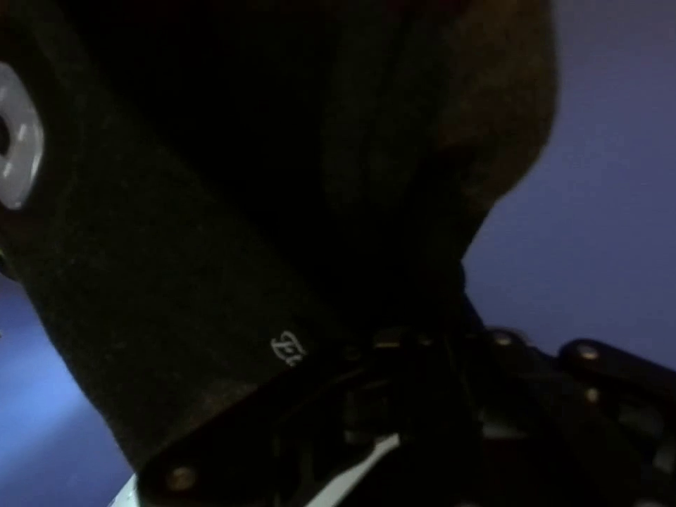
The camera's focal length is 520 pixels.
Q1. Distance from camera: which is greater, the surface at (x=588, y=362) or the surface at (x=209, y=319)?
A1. Probably the surface at (x=209, y=319).

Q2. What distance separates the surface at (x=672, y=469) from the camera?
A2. Looks like 10.2 cm.

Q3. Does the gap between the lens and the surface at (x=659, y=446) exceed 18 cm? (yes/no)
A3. No

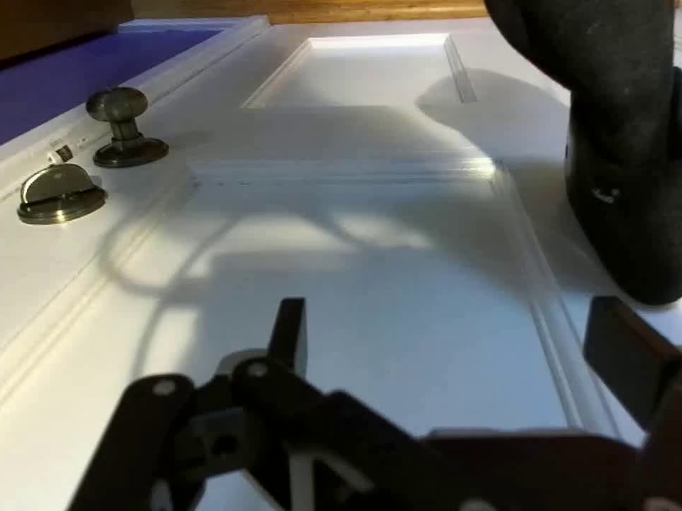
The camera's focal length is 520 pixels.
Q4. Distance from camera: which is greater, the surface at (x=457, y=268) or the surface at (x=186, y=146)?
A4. Probably the surface at (x=186, y=146).

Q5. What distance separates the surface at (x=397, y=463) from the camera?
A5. Looks like 8.0 cm.

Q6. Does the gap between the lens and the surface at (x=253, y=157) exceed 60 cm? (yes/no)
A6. No

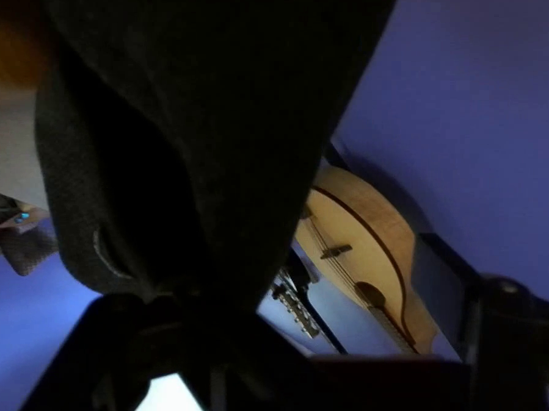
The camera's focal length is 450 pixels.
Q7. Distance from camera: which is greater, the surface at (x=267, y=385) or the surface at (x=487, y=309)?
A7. Probably the surface at (x=487, y=309).

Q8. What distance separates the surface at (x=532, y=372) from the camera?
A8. Looks like 8.7 cm.

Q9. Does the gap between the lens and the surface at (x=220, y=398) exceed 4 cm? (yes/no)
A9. Yes

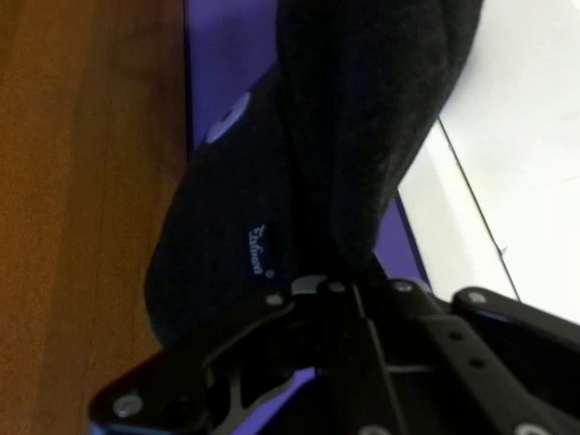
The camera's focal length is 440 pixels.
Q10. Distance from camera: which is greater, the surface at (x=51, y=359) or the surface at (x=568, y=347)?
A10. Probably the surface at (x=51, y=359).

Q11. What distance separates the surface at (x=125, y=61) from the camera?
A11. Looks like 67.2 cm.

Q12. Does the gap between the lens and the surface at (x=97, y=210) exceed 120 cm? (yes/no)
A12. No

